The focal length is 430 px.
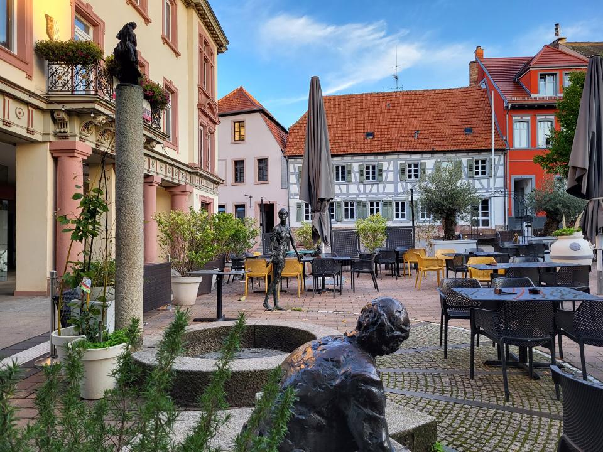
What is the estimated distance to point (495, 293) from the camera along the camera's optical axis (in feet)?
14.5

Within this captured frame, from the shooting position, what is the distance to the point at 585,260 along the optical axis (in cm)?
939

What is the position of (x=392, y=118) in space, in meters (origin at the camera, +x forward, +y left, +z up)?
(32.50, -6.99, 8.24)

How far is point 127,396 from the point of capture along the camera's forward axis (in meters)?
1.15

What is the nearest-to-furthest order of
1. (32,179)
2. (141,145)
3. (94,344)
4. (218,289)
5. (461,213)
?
(94,344)
(141,145)
(218,289)
(32,179)
(461,213)

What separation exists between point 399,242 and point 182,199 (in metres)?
9.48

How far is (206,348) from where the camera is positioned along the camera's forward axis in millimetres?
4082

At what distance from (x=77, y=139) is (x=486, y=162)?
26986mm

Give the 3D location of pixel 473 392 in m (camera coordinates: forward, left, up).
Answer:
(3.82, -1.54, -1.50)

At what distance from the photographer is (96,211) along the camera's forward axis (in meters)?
3.97

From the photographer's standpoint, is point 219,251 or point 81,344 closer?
point 81,344

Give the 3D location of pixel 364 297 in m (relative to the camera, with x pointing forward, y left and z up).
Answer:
(9.60, -1.43, -1.61)

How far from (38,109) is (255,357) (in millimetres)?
8383

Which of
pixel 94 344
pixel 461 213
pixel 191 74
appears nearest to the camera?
pixel 94 344

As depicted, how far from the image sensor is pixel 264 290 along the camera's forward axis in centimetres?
1091

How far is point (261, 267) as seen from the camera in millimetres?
9648

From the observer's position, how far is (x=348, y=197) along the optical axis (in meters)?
30.5

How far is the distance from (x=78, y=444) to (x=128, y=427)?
4.6 inches

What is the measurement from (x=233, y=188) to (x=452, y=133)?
16.6m

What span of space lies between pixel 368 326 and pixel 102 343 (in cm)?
300

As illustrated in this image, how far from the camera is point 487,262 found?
9.10m

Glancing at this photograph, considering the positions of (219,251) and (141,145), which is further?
(219,251)

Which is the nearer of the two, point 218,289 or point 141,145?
point 141,145
